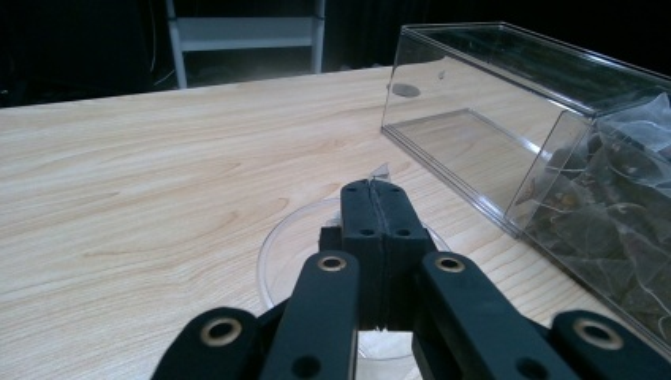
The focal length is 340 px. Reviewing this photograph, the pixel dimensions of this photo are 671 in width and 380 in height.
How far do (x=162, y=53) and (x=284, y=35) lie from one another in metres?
0.576

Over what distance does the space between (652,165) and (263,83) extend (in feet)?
1.314

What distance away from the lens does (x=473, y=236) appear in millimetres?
272

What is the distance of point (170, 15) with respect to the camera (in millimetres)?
1402

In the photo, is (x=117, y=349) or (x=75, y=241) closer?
(x=117, y=349)

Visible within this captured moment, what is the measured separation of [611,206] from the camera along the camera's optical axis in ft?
0.707

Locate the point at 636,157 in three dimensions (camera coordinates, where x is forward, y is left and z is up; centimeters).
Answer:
(20.1, -17.7, 1.9)

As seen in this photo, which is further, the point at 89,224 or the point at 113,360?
the point at 89,224

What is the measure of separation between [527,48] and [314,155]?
260mm

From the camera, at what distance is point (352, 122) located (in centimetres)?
39.7

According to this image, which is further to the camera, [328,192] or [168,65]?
[168,65]

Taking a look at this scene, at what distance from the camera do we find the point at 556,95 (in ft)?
0.722

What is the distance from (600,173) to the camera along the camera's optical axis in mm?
218

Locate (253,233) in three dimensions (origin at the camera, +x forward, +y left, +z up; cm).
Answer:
(24.8, 5.9, -3.1)

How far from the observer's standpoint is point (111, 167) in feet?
0.939

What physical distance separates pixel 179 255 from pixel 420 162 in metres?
0.233

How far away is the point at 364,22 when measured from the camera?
211.5 cm
